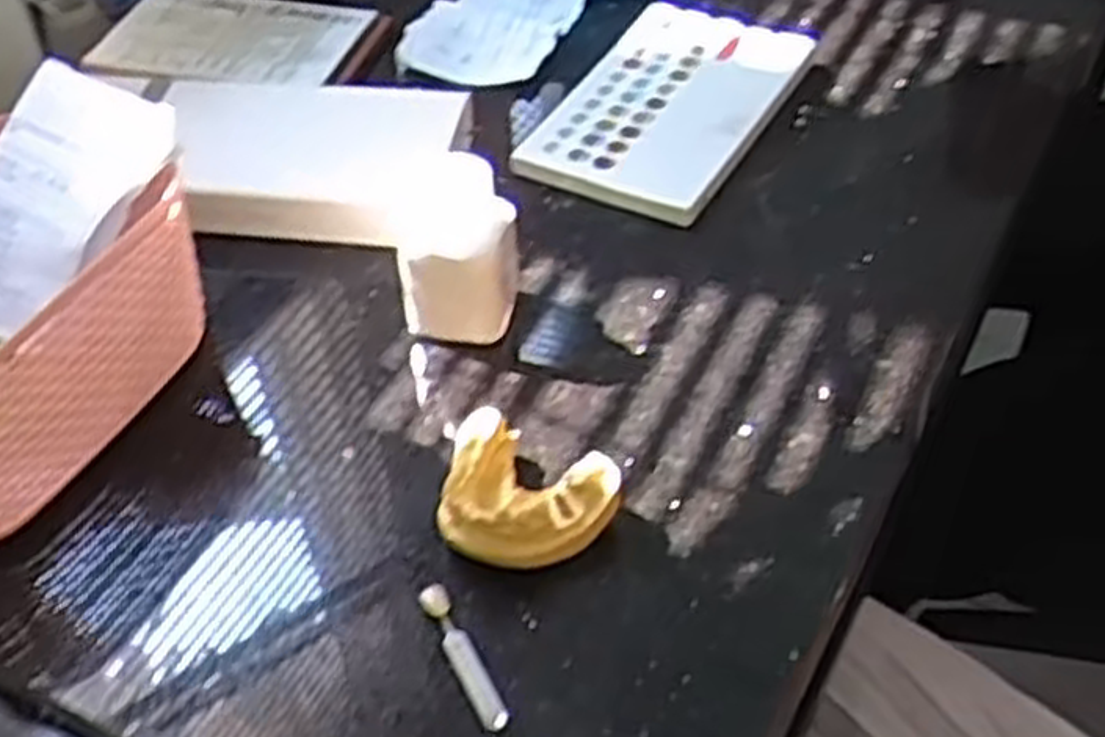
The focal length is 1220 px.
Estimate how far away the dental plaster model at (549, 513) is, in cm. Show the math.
Edge pixels: (453, 445), (615, 514)
Real span ≈ 6.3 cm
Span in the image = √((615 - 453)² + (514 - 445)²) = 176 px
Depth = focal length × real span / span in the image = 1220 × 6.3 / 176 = 43.7 cm
